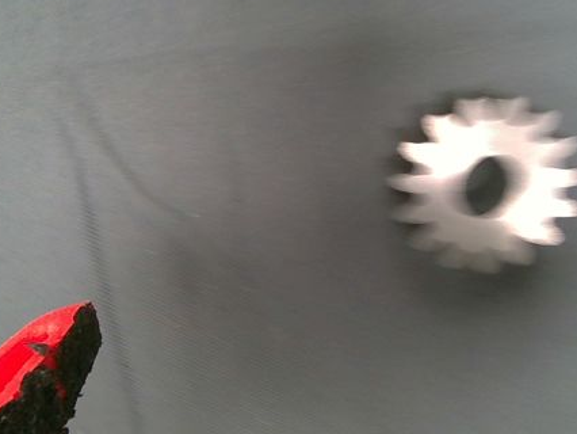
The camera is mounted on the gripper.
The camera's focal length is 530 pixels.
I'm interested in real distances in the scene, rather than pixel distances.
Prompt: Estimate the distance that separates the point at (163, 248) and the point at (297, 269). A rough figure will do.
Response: ~4 cm

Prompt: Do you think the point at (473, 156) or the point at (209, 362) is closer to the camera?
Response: the point at (473, 156)

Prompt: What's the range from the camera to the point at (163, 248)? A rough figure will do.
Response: ~16 cm

